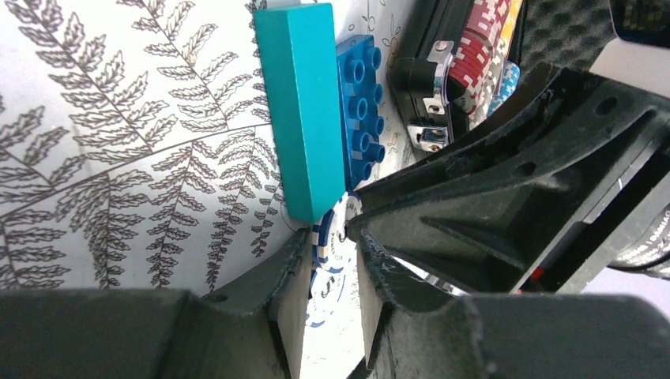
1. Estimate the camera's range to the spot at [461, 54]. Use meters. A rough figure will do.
0.18 m.
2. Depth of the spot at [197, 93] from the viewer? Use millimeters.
90 mm.
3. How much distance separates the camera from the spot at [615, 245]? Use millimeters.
135 mm.
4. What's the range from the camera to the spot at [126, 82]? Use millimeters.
74 mm.
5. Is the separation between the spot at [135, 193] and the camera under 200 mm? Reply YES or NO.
YES.
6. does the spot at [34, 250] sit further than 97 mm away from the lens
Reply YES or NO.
NO.
